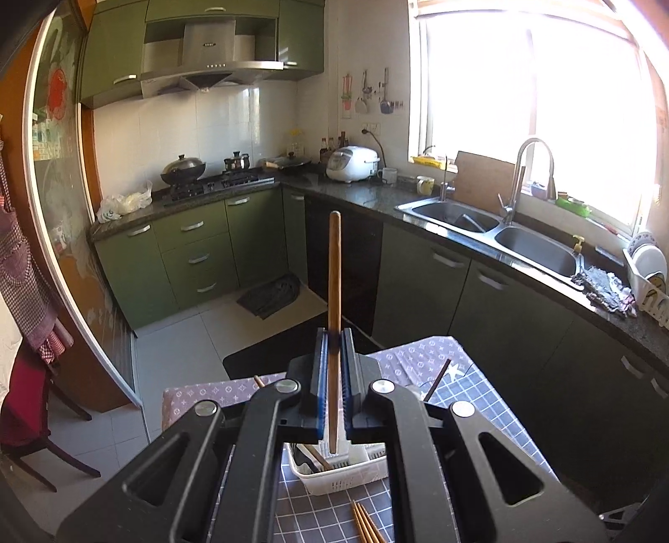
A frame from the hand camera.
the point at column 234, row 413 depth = 0.07 meters
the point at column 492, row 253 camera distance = 0.69 meters
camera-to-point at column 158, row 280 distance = 1.35 meters
